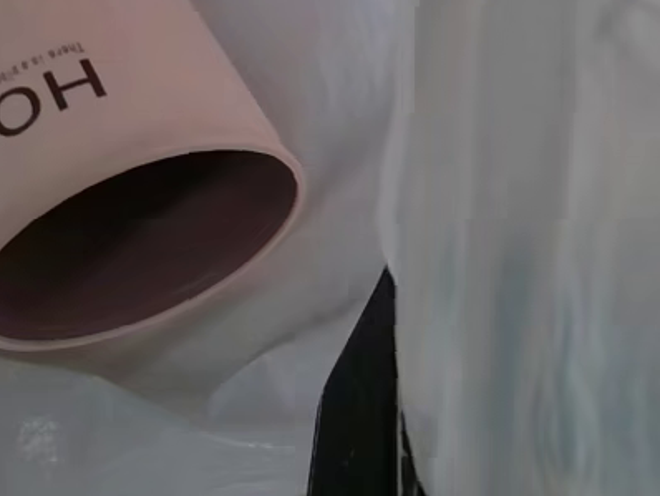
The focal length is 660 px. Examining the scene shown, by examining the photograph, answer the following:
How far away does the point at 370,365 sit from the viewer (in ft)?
0.23

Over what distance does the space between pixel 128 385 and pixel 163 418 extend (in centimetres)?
1.3

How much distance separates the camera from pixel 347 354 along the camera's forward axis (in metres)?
0.07

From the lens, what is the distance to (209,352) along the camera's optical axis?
18.8 centimetres

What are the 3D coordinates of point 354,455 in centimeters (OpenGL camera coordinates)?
(0.2, -2.0, -6.4)

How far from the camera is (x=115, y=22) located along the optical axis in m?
0.15

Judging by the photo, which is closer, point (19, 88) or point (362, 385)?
point (362, 385)

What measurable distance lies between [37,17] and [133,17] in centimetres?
2.0

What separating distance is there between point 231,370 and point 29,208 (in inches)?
3.07

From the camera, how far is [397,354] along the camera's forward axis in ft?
0.23

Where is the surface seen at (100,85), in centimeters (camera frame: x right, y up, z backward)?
(-4.7, 3.3, -13.5)

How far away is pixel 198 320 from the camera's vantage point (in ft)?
0.62

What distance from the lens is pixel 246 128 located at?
0.15m

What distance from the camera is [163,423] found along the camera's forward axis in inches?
6.87

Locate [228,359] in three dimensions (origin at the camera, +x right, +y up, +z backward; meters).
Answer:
(-0.028, -0.031, -0.188)

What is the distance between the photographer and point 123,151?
0.13 meters
